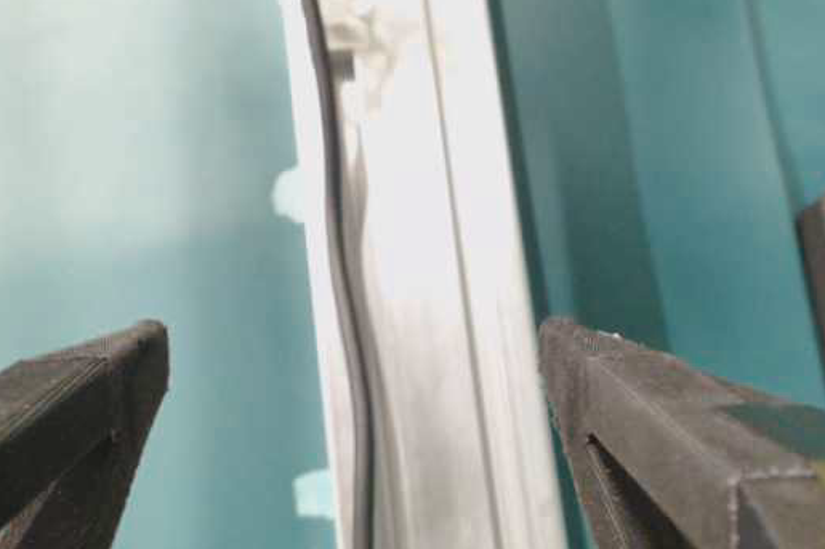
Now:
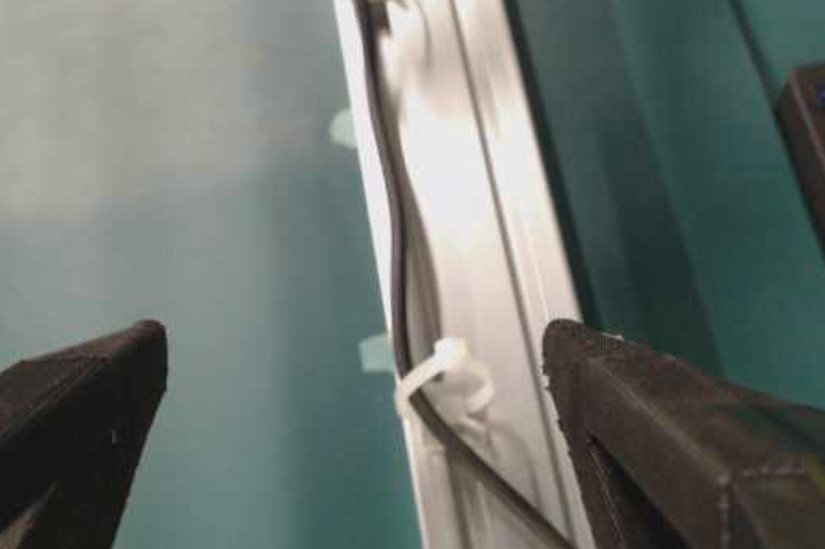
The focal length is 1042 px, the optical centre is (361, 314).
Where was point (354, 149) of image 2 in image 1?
[301, 223]
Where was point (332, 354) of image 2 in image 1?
[260, 492]
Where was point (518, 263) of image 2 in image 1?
[490, 415]
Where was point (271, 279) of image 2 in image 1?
[192, 388]
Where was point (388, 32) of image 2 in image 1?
[351, 78]
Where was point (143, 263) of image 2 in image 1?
[35, 352]
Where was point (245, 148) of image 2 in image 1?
[167, 208]
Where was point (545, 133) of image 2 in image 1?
[530, 227]
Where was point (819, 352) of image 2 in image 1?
hidden
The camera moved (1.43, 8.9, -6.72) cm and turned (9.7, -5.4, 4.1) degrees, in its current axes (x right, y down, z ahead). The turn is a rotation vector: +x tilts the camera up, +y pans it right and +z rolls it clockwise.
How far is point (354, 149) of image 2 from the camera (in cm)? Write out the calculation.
In image 1: (301, 223)
Lens distortion: small
Corrected for the turn = (301, 223) rotated by (-9.7, 5.4, -4.1) degrees = (399, 401)
Disparity in y = 401 - 149 = 252 px
Pixels from centre = 401 - 314 = 87 px
Depth = (focal length · move down - pixels from centre · move ahead) / disparity = (1042 · 8.9 - 87 · (-6.72)) / 252 = (9273.8 - (-584.64)) / 252 = 9858.44 / 252 = 39.1 cm
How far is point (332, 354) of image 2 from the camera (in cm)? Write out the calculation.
In image 1: (260, 492)
Lens distortion: small
Corrected for the turn = (260, 492) rotated by (-9.7, 5.4, -4.1) degrees = (376, 683)
Disparity in y = 683 - 354 = 329 px
Pixels from centre = 683 - 314 = 369 px
Depth = (focal length · move down - pixels from centre · move ahead) / disparity = (1042 · 8.9 - 369 · (-6.72)) / 329 = (9273.8 - (-2479.68)) / 329 = 11753.48 / 329 = 35.7 cm
